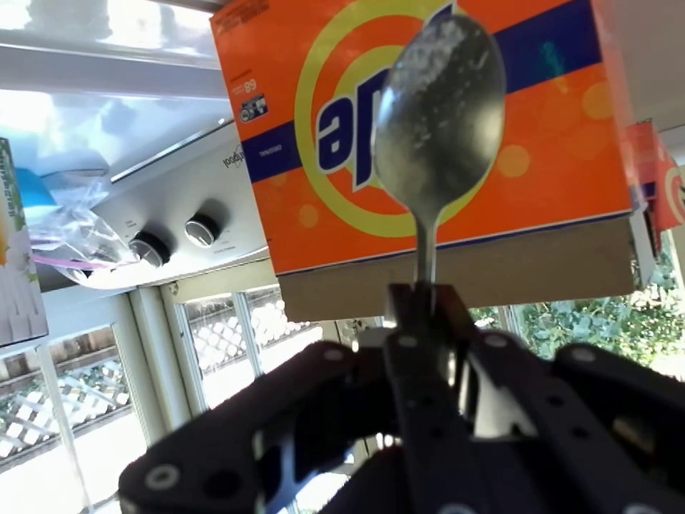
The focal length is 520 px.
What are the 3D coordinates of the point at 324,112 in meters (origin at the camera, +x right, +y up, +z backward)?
(-0.011, 0.087, -0.316)

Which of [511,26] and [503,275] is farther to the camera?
[503,275]

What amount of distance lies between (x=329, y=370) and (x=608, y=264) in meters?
0.18

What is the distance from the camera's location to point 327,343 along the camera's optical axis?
0.400ft

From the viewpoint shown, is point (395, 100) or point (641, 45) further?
point (641, 45)

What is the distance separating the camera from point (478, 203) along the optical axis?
0.27m

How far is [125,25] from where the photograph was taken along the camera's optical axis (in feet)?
1.12

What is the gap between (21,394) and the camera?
199.1 cm

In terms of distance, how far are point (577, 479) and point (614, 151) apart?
19.2 cm

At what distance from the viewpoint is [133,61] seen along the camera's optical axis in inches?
16.23

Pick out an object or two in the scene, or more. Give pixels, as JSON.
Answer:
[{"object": "clear plastic bag", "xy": [77, 235]}]

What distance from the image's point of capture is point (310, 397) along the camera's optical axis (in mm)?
105

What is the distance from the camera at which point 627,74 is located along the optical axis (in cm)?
42.2

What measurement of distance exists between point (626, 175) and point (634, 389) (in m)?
0.15

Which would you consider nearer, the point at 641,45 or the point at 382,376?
the point at 382,376

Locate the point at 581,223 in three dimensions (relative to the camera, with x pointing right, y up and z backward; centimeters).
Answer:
(10.9, 1.5, -24.4)

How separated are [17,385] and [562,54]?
2298 millimetres

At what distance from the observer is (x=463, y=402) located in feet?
0.43
